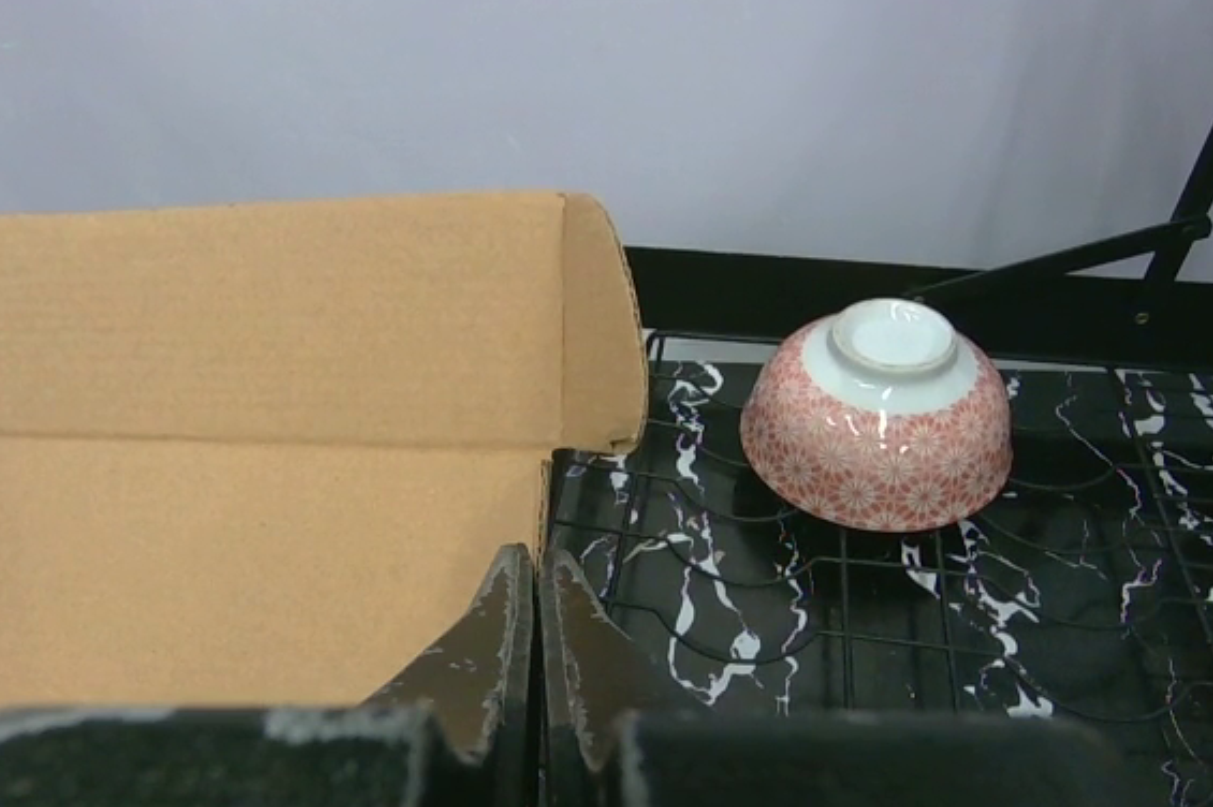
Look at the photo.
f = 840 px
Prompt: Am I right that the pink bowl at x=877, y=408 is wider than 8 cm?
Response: Yes

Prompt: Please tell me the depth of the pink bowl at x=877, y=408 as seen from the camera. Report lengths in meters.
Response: Around 0.332 m.

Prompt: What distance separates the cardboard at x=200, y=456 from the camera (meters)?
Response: Roughly 0.212 m.

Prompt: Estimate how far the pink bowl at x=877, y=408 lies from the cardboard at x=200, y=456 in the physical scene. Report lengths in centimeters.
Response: I'd say 25.0 cm.

